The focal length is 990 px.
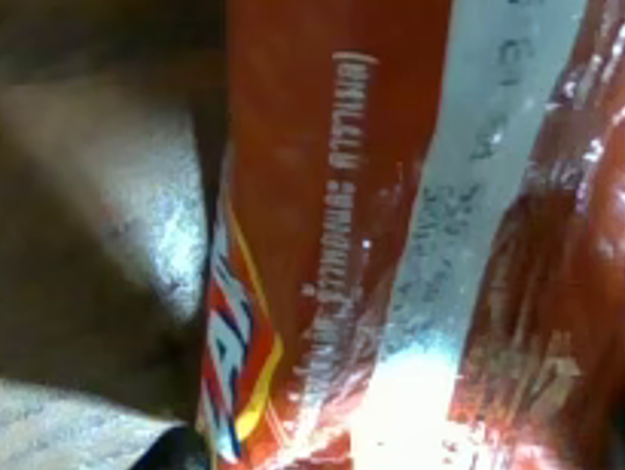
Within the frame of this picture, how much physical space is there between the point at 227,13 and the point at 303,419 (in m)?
0.04

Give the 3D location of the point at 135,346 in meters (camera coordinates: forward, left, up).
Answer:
(0.102, 0.017, -0.011)

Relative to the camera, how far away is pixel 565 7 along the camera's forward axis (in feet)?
0.24

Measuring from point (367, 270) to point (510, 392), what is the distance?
20 millimetres

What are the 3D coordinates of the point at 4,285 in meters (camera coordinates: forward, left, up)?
(0.096, 0.029, -0.005)

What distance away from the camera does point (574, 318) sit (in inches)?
3.56

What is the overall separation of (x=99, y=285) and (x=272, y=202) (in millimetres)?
24

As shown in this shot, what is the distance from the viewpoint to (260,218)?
3.27 inches

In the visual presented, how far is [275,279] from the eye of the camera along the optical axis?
85 millimetres

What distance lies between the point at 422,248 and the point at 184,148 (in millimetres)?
24

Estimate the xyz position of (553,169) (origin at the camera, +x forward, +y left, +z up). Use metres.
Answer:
(0.083, -0.021, 0.006)

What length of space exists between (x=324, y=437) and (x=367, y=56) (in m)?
0.04

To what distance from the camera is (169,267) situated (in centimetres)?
9.8

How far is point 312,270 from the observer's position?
0.277 feet

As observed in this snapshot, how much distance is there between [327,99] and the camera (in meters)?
0.08

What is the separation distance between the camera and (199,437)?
93 mm

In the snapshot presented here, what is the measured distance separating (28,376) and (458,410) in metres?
0.04

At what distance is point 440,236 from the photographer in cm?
8.4
